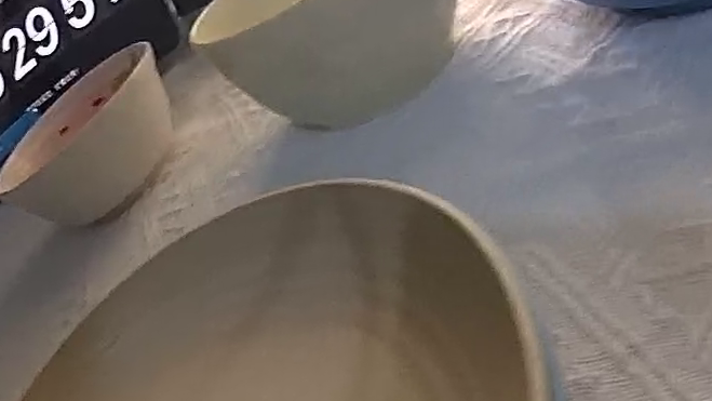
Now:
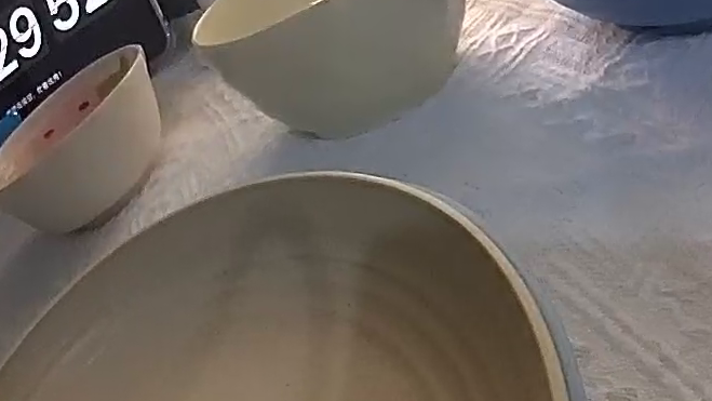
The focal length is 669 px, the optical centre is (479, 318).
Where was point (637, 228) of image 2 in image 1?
[615, 214]
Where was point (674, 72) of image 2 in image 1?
[663, 55]
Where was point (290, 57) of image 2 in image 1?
[281, 53]
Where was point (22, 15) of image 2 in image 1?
[38, 14]
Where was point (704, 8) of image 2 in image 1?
out of view
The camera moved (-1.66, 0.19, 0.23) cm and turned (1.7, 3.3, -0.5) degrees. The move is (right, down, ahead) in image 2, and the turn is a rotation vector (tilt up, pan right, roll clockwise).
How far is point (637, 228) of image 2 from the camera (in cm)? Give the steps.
In image 1: (615, 214)
Lens distortion: small
Corrected for the turn = (615, 214) rotated by (-1.7, -3.3, 0.5) degrees = (576, 236)
Parallax in x = 576 - 637 = -61 px
Pixels from centre = 576 - 479 = 97 px
Depth = (focal length * move right - pixels from centre * move ahead) / parallax = (669 * (-1.66) - 97 * 0.23) / (-61) = (-1110.54 - 22.31) / (-61) = -1132.85 / (-61) = 18.6 cm
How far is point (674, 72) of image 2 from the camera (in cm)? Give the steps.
In image 1: (663, 55)
Lens distortion: too large to triangulate
Depth by eye ≈ 21.6 cm
